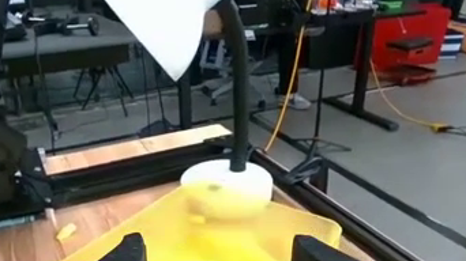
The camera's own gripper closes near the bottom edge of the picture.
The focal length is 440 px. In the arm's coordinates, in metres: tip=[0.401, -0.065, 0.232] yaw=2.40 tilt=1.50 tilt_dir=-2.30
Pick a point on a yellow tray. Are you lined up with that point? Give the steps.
Yellow tray: at (190, 260)
Spot straight below the gripper: below the picture
Error right in the picture ≈ -0.019 m
Error up in the picture ≈ 0.321 m
Picture right, in the arm's axes = (cos(yaw), sin(yaw)) = (cos(2.40), sin(2.40)) = (-0.737, 0.675)
Picture up, in the arm's axes = (-sin(yaw), cos(yaw)) = (-0.675, -0.737)
Move = error right * picture right + error up * picture up = -0.019 * (-0.737, 0.675) + 0.321 * (-0.675, -0.737) = (-0.203, -0.249) m
Target = tip + move = (0.401, -0.065) + (-0.203, -0.249) = (0.198, -0.314) m
Distance to move = sqrt((-0.203)^2 + (-0.249)^2) = 0.321 m
Lined up (within 0.02 m)? 0.321 >= 0.02, so no
